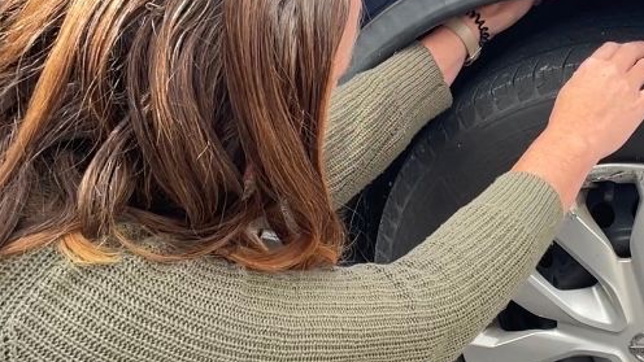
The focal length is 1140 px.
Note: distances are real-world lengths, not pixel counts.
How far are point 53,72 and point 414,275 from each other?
0.46 metres

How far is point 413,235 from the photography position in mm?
1814

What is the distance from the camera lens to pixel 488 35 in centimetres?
167

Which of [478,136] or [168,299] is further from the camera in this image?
[478,136]

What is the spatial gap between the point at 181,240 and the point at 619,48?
2.39 ft

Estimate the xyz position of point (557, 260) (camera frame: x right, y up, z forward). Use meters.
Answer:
(0.38, -0.13, 1.79)

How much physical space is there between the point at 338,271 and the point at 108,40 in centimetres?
38

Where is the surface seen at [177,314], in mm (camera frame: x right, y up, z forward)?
(-133, -124, 1081)

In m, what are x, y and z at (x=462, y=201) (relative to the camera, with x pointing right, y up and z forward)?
(0.22, -0.03, 1.75)

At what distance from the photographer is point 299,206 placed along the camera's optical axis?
1150 mm

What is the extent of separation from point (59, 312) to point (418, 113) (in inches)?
30.3

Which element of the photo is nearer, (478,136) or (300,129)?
(300,129)

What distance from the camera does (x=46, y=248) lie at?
1052 millimetres

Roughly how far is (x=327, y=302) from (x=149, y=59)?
0.33 m

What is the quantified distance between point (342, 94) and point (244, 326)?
620 millimetres

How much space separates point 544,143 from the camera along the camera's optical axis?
144 cm

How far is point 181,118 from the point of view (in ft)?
3.38

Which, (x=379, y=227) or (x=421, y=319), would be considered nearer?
(x=421, y=319)

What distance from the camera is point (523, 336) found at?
1.80 meters

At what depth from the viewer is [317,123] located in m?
1.14

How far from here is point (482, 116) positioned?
1.67 metres
